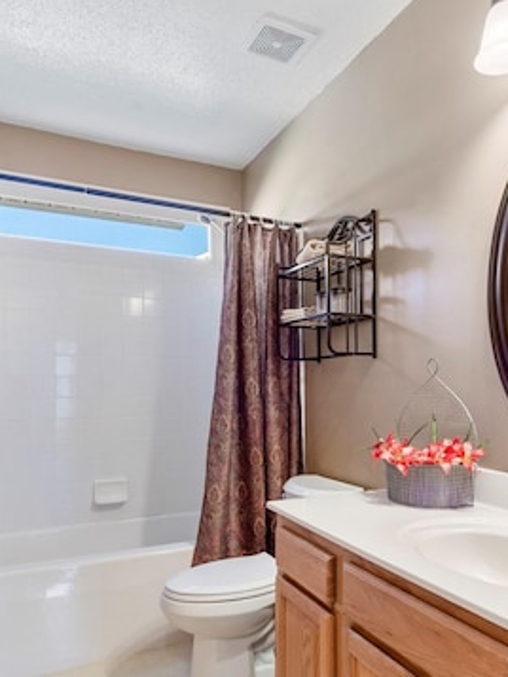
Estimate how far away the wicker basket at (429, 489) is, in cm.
153.6
